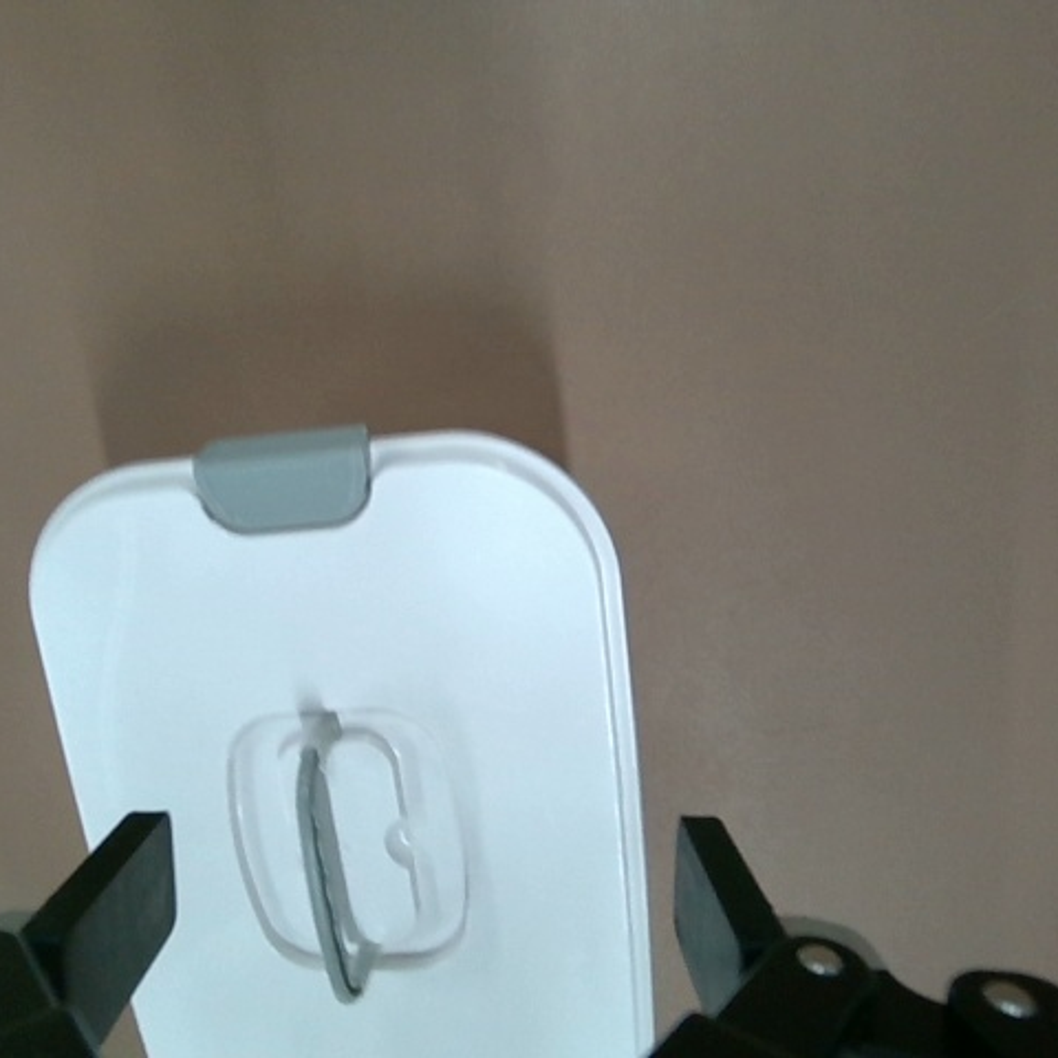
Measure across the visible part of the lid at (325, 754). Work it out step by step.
Real size ≈ 23.3 cm
Edge pixels: (71, 771), (634, 734)
Size in the image = √((634 − 71)² + (771 − 734)²) = 564 px
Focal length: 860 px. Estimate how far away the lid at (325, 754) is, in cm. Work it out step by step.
Distance = focal length × real size ÷ size in the image = 860 × 23.3 ÷ 564 = 35.5 cm
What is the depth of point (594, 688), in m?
0.323
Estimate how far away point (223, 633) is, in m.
0.330
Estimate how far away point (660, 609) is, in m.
0.467
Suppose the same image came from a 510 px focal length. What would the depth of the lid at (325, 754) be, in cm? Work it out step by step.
Distance = focal length × real size ÷ size in the image = 510 × 23.3 ÷ 564 = 21.1 cm
